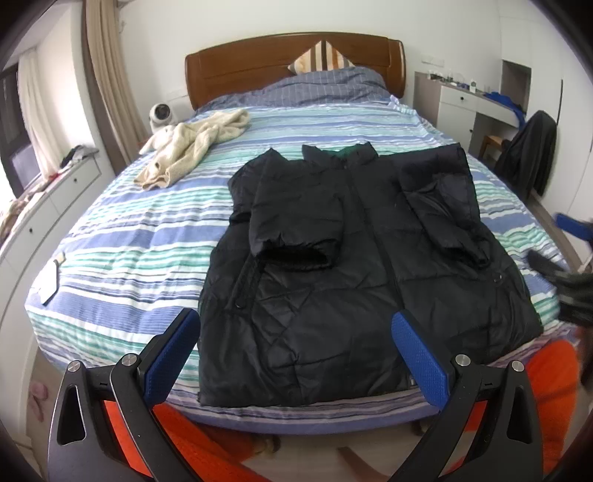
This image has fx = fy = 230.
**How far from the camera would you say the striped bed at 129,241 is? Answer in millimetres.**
Maybe 430mm.

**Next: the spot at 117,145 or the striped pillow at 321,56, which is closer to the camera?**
The striped pillow at 321,56 is in front.

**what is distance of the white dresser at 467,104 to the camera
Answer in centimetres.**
The depth is 118.9cm.

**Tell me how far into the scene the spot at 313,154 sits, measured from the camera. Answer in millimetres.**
I'd estimate 581mm.

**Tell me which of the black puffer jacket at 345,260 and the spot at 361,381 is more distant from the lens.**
The more distant is the black puffer jacket at 345,260.

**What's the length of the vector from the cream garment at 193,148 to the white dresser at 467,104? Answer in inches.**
It comes to 78.6in.

